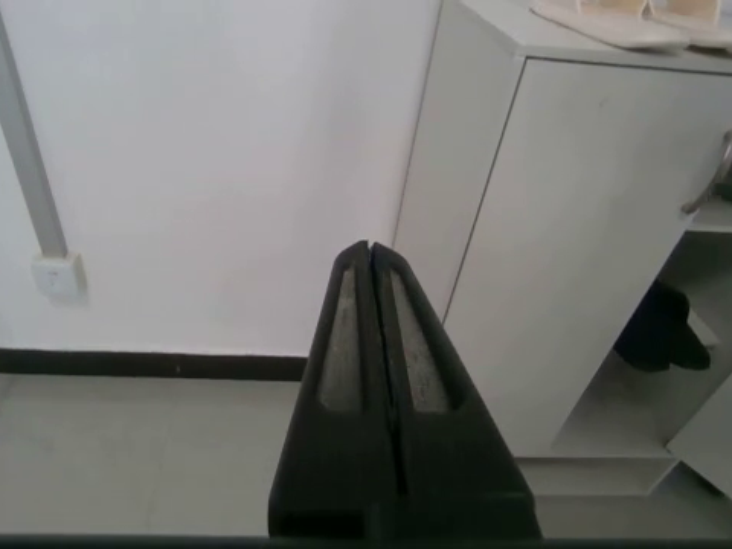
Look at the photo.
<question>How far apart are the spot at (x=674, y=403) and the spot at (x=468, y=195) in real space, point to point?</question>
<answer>About 0.596 m.</answer>
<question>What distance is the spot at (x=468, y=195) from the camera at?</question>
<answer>About 0.520 m.</answer>
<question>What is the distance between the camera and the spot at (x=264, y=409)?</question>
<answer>About 0.905 m.</answer>
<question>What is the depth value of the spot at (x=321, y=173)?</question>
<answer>About 0.735 m.</answer>
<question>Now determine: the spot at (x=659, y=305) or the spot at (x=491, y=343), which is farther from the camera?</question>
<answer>The spot at (x=659, y=305).</answer>
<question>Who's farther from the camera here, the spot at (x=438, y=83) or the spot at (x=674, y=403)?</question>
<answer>The spot at (x=674, y=403).</answer>
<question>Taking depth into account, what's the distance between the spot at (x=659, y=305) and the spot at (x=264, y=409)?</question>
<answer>About 0.682 m.</answer>
